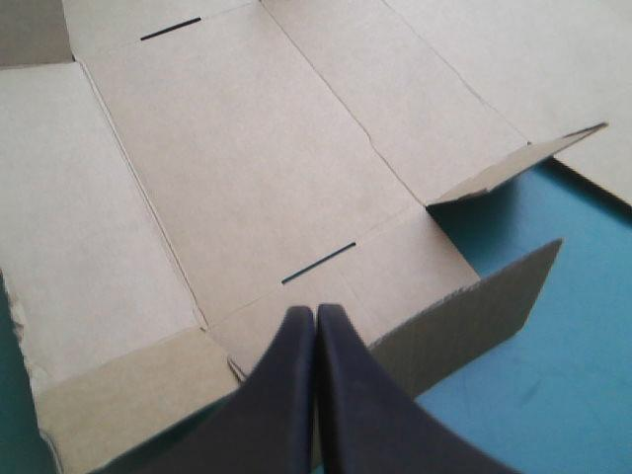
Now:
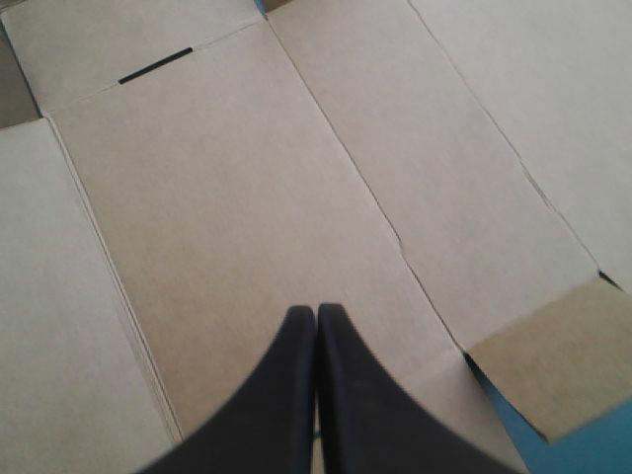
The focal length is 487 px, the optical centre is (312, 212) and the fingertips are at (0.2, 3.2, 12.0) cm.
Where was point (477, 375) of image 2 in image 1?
[438, 221]
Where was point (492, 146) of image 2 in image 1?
[437, 70]
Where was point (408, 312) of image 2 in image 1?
[378, 182]
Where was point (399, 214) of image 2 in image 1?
[367, 119]
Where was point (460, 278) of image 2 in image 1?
[419, 157]
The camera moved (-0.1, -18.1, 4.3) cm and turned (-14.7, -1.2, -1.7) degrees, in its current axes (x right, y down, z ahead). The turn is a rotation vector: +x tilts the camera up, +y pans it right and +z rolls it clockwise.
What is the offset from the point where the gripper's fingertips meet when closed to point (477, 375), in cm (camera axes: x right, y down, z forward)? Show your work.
Match in image 1: (438, 221)
Lens distortion: small
Without the rotation = (438, 221) rotated by (14.7, 1.2, 1.7) degrees = (454, 98)
Shift in y = 98 − 375 = -277 px
Pixels from centre = 98 − 212 = -114 px
Depth = (focal length × move down − pixels from centre × move ahead) / shift = (487 × (-18.1) − (-114) × 4.3) / (-277) = (-8814.7 − (-490.2)) / (-277) = -8324.5 / (-277) = 30.1 cm
Right of the camera = (x − centre x) × depth / focal length = (477 − 312) × 30.1 / 487 = 10.2 cm
Down from the camera = (y − centre y) × depth / focal length = (375 − 212) × 30.1 / 487 = 10.1 cm
Offset = (right, down, depth) − fingertips = (10.2, 10.1, 30.1) − (0.2, 3.2, 12.0) = (10.0, 6.9, 18.1) cm
Is that point where the fingertips would close? no
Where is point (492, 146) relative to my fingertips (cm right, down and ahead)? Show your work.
Match in image 1: (437, 70)
Lens distortion: small
Without the rotation = (437, 70) rotated by (14.7, 1.2, 1.7) degrees = (470, -77)
Shift in y = -77 − 146 = -223 px
Pixels from centre = -77 − 212 = -289 px
Depth = (focal length × move down − pixels from centre × move ahead) / shift = (487 × (-18.1) − (-289) × 4.3) / (-223) = (-8814.7 − (-1242.7)) / (-223) = -7572 / (-223) = 34.0 cm
Right of the camera = (x − centre x) × depth / focal length = (492 − 312) × 34.0 / 487 = 12.6 cm
Down from the camera = (y − centre y) × depth / focal length = (146 − 212) × 34.0 / 487 = -4.6 cm
Offset = (right, down, depth) − fingertips = (12.6, -4.6, 34.0) − (0.2, 3.2, 12.0) = (12.4, -7.8, 22.0) cm
Is that point where the fingertips would close? no
